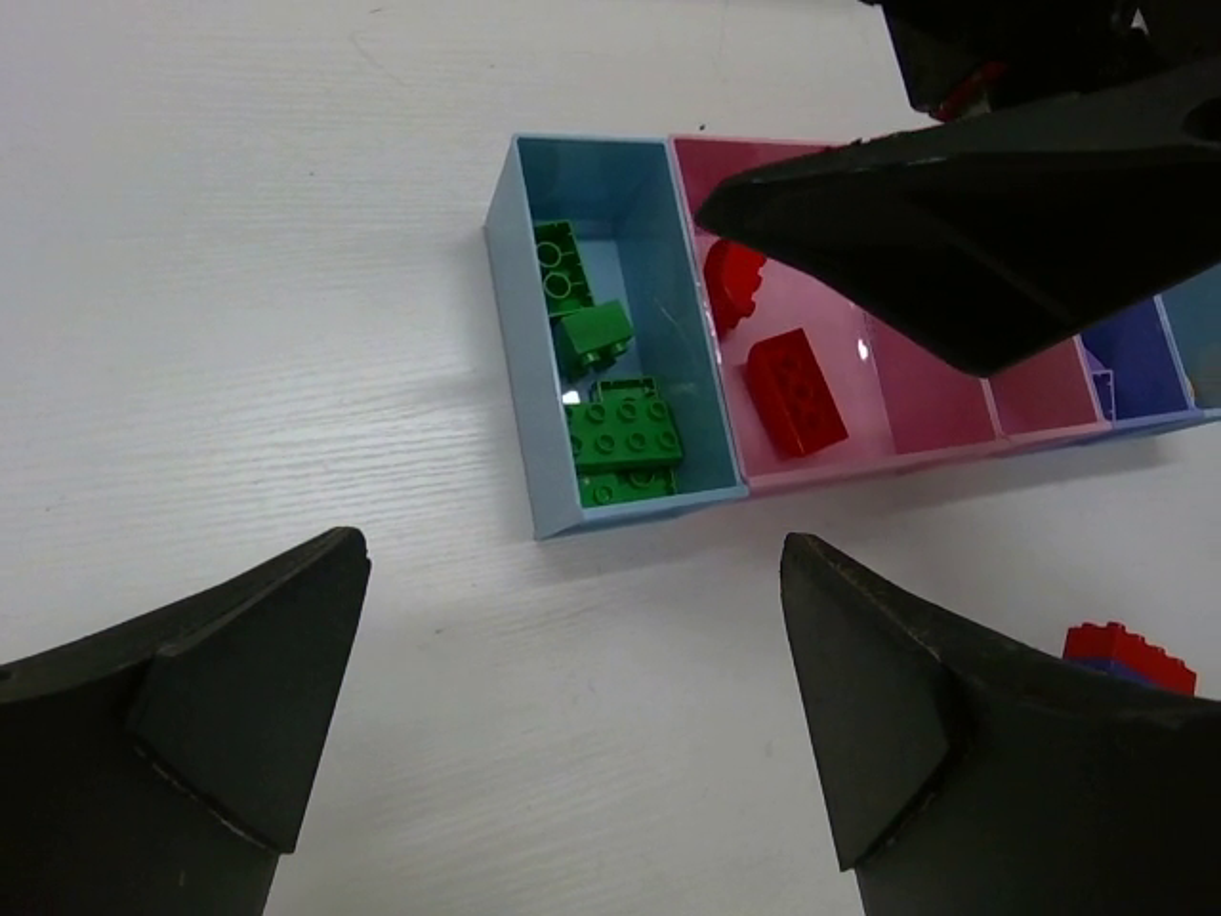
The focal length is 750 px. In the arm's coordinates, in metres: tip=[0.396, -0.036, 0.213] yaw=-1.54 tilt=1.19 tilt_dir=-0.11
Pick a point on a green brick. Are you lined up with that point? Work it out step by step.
Green brick: at (630, 434)
Going straight down, the gripper lands at: (436, 620)
Offset right in the image: about 0.079 m
Offset up in the image: about 0.084 m
Image right, in the arm's axes = (cos(yaw), sin(yaw)) = (cos(-1.54), sin(-1.54)) = (0.031, -1.000)
Image up, in the arm's axes = (-sin(yaw), cos(yaw)) = (1.000, 0.031)
Move = offset right * image right + offset up * image up = 0.079 * (0.031, -1.000) + 0.084 * (1.000, 0.031) = (0.086, -0.076) m
New position = tip + move = (0.396, -0.036) + (0.086, -0.076) = (0.482, -0.112) m
Length of the move = sqrt(0.086^2 + (-0.076)^2) = 0.115 m
Lined up (within 0.02 m)? 0.115 >= 0.02, so no
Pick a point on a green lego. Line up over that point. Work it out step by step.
Green lego: at (592, 334)
Going straight down, the gripper lands at: (436, 620)
Offset right in the image: about 0.058 m
Offset up in the image: about 0.128 m
Image right, in the arm's axes = (cos(yaw), sin(yaw)) = (cos(-1.54), sin(-1.54)) = (0.031, -1.000)
Image up, in the arm's axes = (-sin(yaw), cos(yaw)) = (1.000, 0.031)
Move = offset right * image right + offset up * image up = 0.058 * (0.031, -1.000) + 0.128 * (1.000, 0.031) = (0.130, -0.054) m
New position = tip + move = (0.396, -0.036) + (0.130, -0.054) = (0.526, -0.090) m
Length of the move = sqrt(0.130^2 + (-0.054)^2) = 0.141 m
Already lined up (within 0.02 m)? 0.141 >= 0.02, so no
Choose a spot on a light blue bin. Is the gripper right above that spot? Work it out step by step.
Light blue bin: at (613, 189)
Going straight down, the gripper lands at: (436, 620)
Offset right in the image: about 0.067 m
Offset up in the image: about 0.208 m
Image right, in the arm's axes = (cos(yaw), sin(yaw)) = (cos(-1.54), sin(-1.54)) = (0.031, -1.000)
Image up, in the arm's axes = (-sin(yaw), cos(yaw)) = (1.000, 0.031)
Move = offset right * image right + offset up * image up = 0.067 * (0.031, -1.000) + 0.208 * (1.000, 0.031) = (0.210, -0.061) m
New position = tip + move = (0.396, -0.036) + (0.210, -0.061) = (0.606, -0.097) m
Length of the move = sqrt(0.210^2 + (-0.061)^2) = 0.219 m
Lined up (within 0.02 m)? 0.219 >= 0.02, so no
